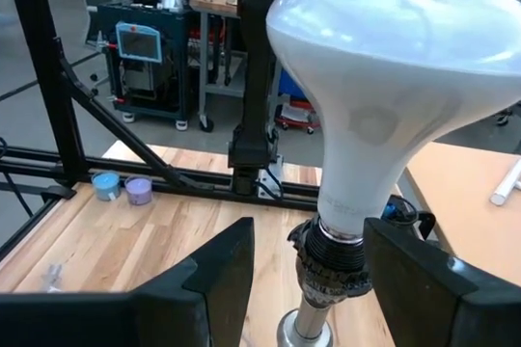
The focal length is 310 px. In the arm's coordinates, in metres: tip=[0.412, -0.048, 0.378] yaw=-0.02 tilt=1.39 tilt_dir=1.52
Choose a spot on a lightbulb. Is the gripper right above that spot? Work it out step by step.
Lightbulb: pixel (404, 88)
Going straight down, the gripper lands: below the picture
Gap right in the picture ≈ 0.027 m
Gap up in the picture ≈ 0.030 m
Picture right, in the arm's axes = (cos(yaw), sin(yaw)) = (cos(-0.02), sin(-0.02)) = (1.000, -0.020)
Picture up, in the arm's axes = (-sin(yaw), cos(yaw)) = (0.020, 1.000)
Move = gap right × picture right + gap up × picture up = 0.027 × (1.000, -0.020) + 0.030 × (0.020, 1.000) = (0.028, 0.029) m
Goal = tip + move = (0.412, -0.048) + (0.028, 0.029) = (0.440, -0.019) m
Distance to move = √(0.028² + 0.029²) = 0.040 m
Lined up (within 0.02 m)? 0.040 ≥ 0.02, so no
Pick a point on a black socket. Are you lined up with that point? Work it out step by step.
Black socket: pixel (332, 265)
Going straight down, the gripper lands: below the picture
Gap right in the picture ≈ 0.030 m
Gap up in the picture ≈ 0.049 m
Picture right, in the arm's axes = (cos(yaw), sin(yaw)) = (cos(-0.02), sin(-0.02)) = (1.000, -0.020)
Picture up, in the arm's axes = (-sin(yaw), cos(yaw)) = (0.020, 1.000)
Move = gap right × picture right + gap up × picture up = 0.030 × (1.000, -0.020) + 0.049 × (0.020, 1.000) = (0.031, 0.048) m
Goal = tip + move = (0.412, -0.048) + (0.031, 0.048) = (0.443, 0.000) m
Distance to move = √(0.031² + 0.048²) = 0.057 m
Lined up (within 0.02 m)? 0.057 ≥ 0.02, so no
